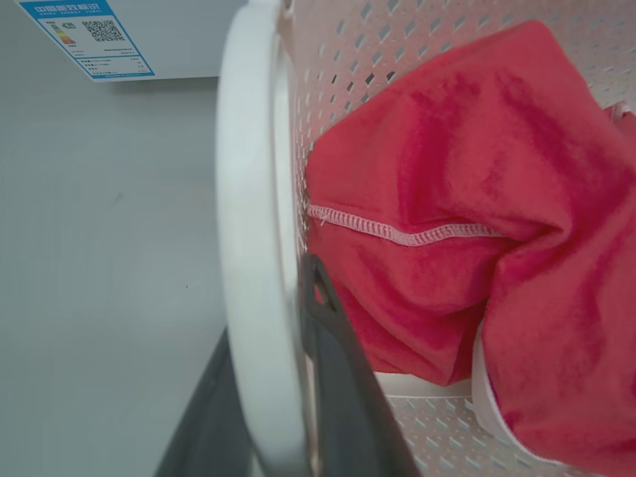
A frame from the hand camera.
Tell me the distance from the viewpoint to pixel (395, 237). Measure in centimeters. 13.8
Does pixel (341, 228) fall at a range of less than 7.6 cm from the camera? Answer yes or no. no
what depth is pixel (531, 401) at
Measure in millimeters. 127
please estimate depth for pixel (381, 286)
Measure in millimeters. 140
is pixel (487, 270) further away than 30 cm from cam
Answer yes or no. no
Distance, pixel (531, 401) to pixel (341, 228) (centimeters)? 10.0
